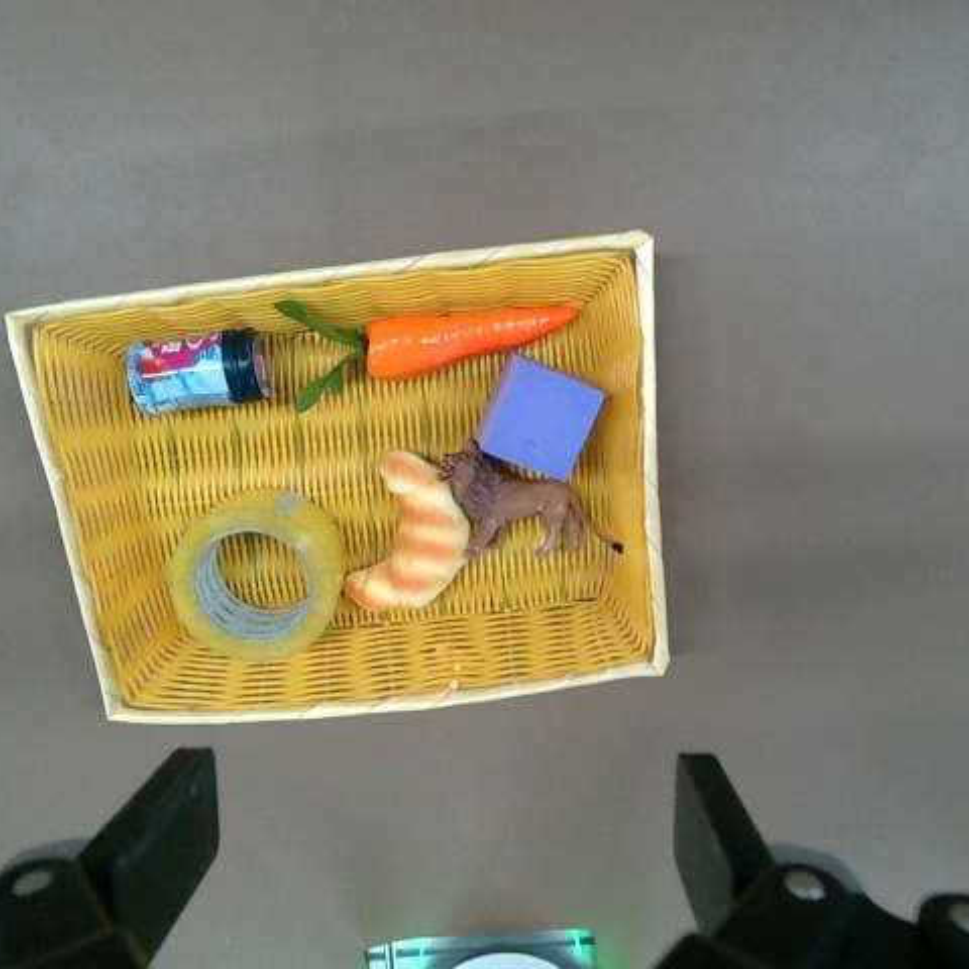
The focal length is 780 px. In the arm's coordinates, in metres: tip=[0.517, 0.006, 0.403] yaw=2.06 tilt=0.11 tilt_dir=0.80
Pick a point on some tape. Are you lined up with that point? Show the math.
Tape: at (233, 626)
Where the gripper would land: (466, 457)
Error right in the picture ≈ -0.164 m
Error up in the picture ≈ -0.114 m
Picture right, in the arm's axes = (cos(yaw), sin(yaw)) = (cos(2.06), sin(2.06)) = (-0.470, 0.883)
Picture up, in the arm's axes = (-sin(yaw), cos(yaw)) = (-0.883, -0.470)
Move = error right * picture right + error up * picture up = -0.164 * (-0.470, 0.883) + (-0.114) * (-0.883, -0.470) = (0.178, -0.091) m
New position = tip + move = (0.517, 0.006) + (0.178, -0.091) = (0.695, -0.085) m
Distance to move = sqrt(0.178^2 + (-0.091)^2) = 0.200 m
Lined up (within 0.02 m)? 0.200 >= 0.02, so no
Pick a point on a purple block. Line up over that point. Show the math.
Purple block: at (537, 418)
Where the gripper would land: (466, 457)
Error right in the picture ≈ 0.046 m
Error up in the picture ≈ 0.030 m
Picture right, in the arm's axes = (cos(yaw), sin(yaw)) = (cos(2.06), sin(2.06)) = (-0.470, 0.883)
Picture up, in the arm's axes = (-sin(yaw), cos(yaw)) = (-0.883, -0.470)
Move = error right * picture right + error up * picture up = 0.046 * (-0.470, 0.883) + 0.030 * (-0.883, -0.470) = (-0.048, 0.027) m
New position = tip + move = (0.517, 0.006) + (-0.048, 0.027) = (0.469, 0.033) m
Distance to move = sqrt((-0.048)^2 + 0.027^2) = 0.055 m
Lined up already (within 0.02 m)? 0.055 >= 0.02, so no
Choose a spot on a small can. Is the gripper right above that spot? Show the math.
Small can: at (221, 368)
Where the gripper would land: (466, 457)
Error right in the picture ≈ -0.152 m
Error up in the picture ≈ 0.064 m
Picture right, in the arm's axes = (cos(yaw), sin(yaw)) = (cos(2.06), sin(2.06)) = (-0.470, 0.883)
Picture up, in the arm's axes = (-sin(yaw), cos(yaw)) = (-0.883, -0.470)
Move = error right * picture right + error up * picture up = -0.152 * (-0.470, 0.883) + 0.064 * (-0.883, -0.470) = (0.015, -0.164) m
New position = tip + move = (0.517, 0.006) + (0.015, -0.164) = (0.532, -0.158) m
Distance to move = sqrt(0.015^2 + (-0.164)^2) = 0.165 m
Lined up (within 0.02 m)? 0.165 >= 0.02, so no
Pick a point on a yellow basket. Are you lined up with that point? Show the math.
Yellow basket: at (525, 624)
Where the gripper would land: (466, 457)
Error right in the picture ≈ 0.040 m
Error up in the picture ≈ -0.127 m
Picture right, in the arm's axes = (cos(yaw), sin(yaw)) = (cos(2.06), sin(2.06)) = (-0.470, 0.883)
Picture up, in the arm's axes = (-sin(yaw), cos(yaw)) = (-0.883, -0.470)
Move = error right * picture right + error up * picture up = 0.040 * (-0.470, 0.883) + (-0.127) * (-0.883, -0.470) = (0.093, 0.095) m
New position = tip + move = (0.517, 0.006) + (0.093, 0.095) = (0.610, 0.101) m
Distance to move = sqrt(0.093^2 + 0.095^2) = 0.133 m
Lined up (within 0.02 m)? 0.133 >= 0.02, so no
